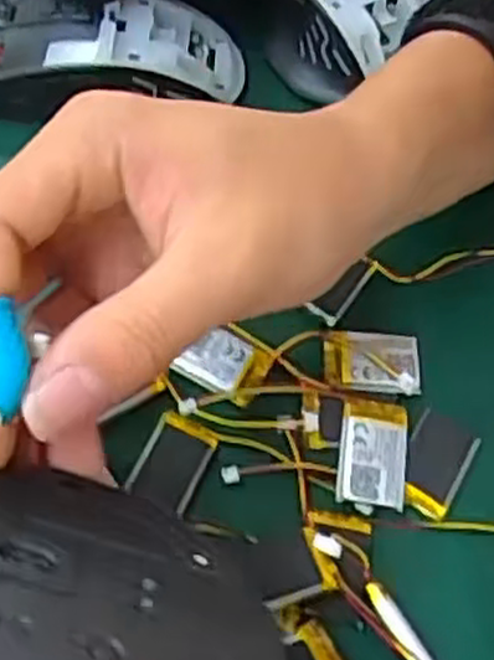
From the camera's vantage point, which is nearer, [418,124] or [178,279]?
[178,279]

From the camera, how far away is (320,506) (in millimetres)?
310

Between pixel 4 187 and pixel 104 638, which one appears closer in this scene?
pixel 104 638

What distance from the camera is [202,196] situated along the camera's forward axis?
0.713 ft

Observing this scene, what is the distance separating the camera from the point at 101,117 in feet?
0.73

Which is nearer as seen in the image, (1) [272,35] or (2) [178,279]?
(2) [178,279]

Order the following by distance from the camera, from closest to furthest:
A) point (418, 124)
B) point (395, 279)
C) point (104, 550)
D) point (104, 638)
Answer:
1. point (104, 638)
2. point (104, 550)
3. point (418, 124)
4. point (395, 279)

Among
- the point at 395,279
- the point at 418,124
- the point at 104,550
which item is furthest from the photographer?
the point at 395,279

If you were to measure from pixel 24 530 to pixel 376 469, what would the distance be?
0.13 metres

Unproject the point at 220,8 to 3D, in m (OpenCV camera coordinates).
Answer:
(-0.010, -0.129, 0.353)

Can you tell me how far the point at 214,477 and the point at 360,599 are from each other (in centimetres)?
5.7

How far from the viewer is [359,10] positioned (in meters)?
0.36

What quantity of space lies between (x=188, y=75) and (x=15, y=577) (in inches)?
8.58

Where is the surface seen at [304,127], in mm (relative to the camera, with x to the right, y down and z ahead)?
(16, -55, 245)

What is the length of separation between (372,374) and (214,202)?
0.12m

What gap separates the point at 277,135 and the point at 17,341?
8.6 cm

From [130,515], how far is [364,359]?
125mm

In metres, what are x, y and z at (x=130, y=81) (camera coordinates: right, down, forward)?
(-0.043, -0.093, 0.332)

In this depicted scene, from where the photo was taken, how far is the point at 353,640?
28.9cm

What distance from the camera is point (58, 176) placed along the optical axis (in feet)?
0.70

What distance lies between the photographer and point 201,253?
0.705ft

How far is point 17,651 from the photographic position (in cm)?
16.1

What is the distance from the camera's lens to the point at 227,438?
12.08 inches
